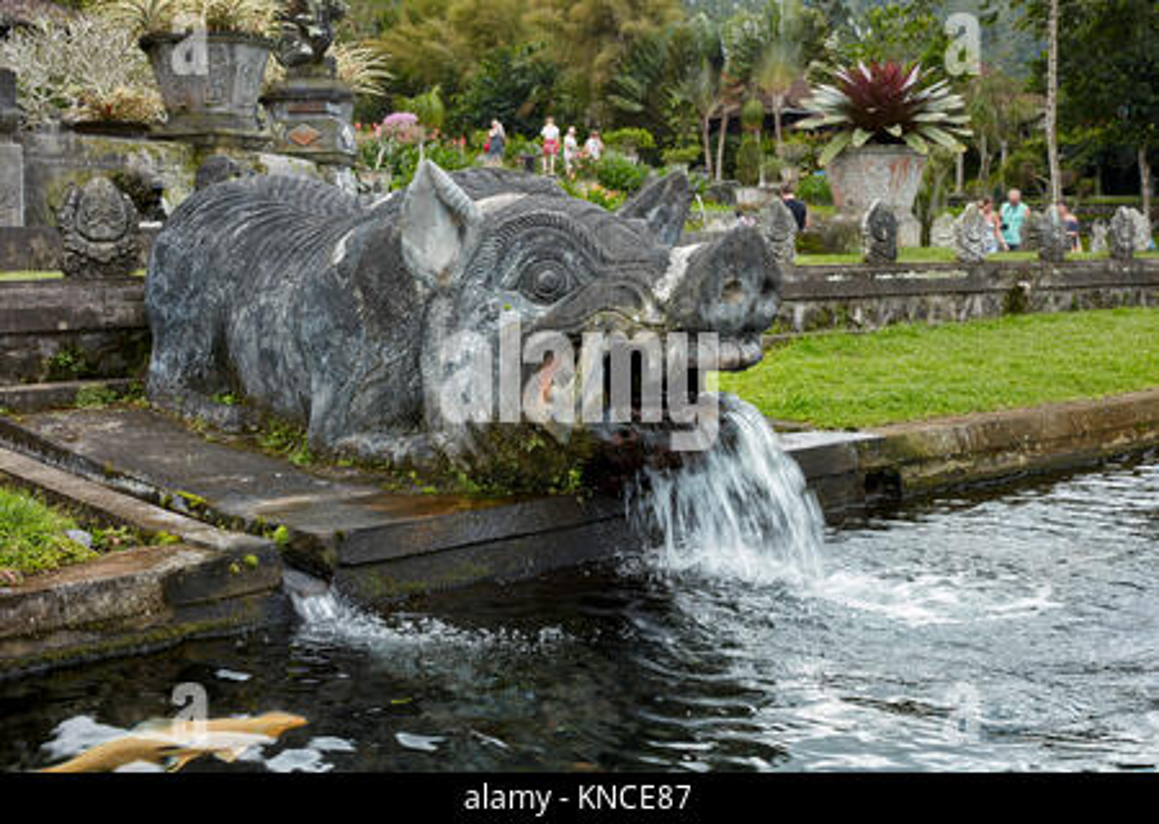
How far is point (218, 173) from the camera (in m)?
7.656
